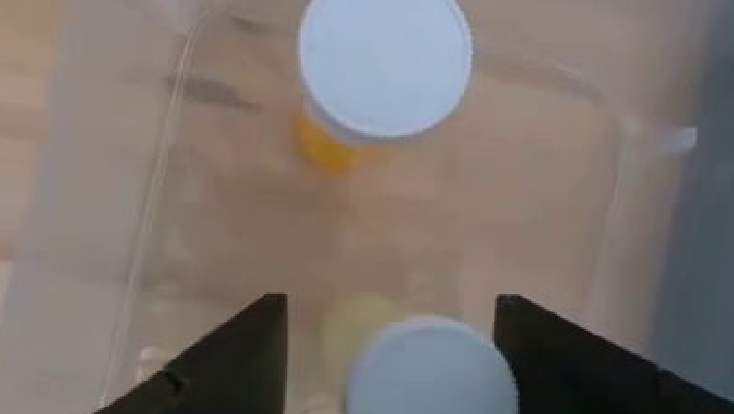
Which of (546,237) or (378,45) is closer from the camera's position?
(378,45)

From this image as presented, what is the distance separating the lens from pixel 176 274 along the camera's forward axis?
5.88 inches

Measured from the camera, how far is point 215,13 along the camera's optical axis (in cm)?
15.1

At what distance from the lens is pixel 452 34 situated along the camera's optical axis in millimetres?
94

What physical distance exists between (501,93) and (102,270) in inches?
4.48

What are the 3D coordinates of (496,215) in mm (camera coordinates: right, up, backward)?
(35, -2, -163)

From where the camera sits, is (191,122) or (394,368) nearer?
(394,368)

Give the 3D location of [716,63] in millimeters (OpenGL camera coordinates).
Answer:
(100, 41, -174)

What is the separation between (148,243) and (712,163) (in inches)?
6.17

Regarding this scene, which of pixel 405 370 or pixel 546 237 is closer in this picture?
pixel 405 370

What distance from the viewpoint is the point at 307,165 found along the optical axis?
155mm

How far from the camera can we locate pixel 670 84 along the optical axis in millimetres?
172

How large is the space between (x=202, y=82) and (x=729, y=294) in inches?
6.21

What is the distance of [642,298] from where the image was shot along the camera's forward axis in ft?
0.556

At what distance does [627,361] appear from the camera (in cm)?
7.8

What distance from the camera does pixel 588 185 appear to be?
0.167 metres

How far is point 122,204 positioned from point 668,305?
0.150m
